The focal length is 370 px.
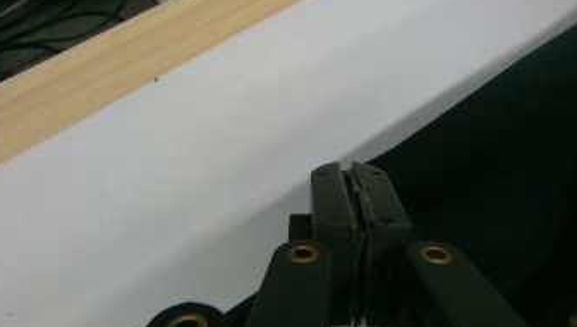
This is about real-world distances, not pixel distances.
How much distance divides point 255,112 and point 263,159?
0.036 meters

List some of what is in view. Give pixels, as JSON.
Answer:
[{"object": "black cloth", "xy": [550, 152]}]

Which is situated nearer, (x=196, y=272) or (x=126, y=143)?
(x=196, y=272)

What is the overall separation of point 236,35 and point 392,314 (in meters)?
0.246

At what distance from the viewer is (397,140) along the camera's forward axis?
226 millimetres

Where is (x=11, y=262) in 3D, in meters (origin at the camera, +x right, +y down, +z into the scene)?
(-0.154, 0.055, 0.216)

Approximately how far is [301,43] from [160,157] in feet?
0.412

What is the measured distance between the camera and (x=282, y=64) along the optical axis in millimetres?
264

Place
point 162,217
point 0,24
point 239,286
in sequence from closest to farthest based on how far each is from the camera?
point 239,286 → point 162,217 → point 0,24

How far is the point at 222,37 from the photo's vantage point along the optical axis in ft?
1.022

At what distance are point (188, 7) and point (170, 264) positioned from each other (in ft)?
0.751

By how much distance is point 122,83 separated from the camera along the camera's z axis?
29.9cm

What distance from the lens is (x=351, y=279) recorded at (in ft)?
0.270

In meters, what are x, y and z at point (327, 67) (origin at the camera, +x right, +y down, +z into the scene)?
(0.027, -0.066, 0.258)

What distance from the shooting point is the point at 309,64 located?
26.1 cm

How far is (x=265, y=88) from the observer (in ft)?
0.836

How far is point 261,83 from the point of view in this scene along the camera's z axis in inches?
10.13

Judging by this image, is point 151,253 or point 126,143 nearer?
point 151,253
